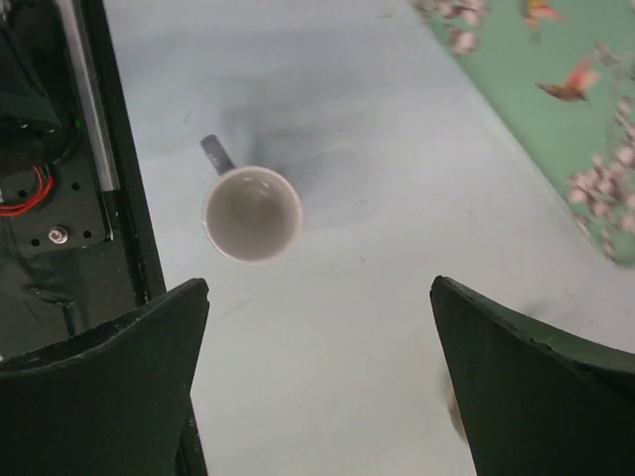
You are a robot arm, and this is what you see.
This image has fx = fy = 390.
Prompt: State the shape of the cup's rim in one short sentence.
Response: The cup's rim is round.

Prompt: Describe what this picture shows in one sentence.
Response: A robot gripper's two black fingers reach over a white table holding a small pale cup, with a green patterned surface at the upper right and black hardware along the left.

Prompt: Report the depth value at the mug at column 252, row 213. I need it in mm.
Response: 341 mm

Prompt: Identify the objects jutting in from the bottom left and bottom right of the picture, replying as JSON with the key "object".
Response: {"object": "black gripper fingers"}

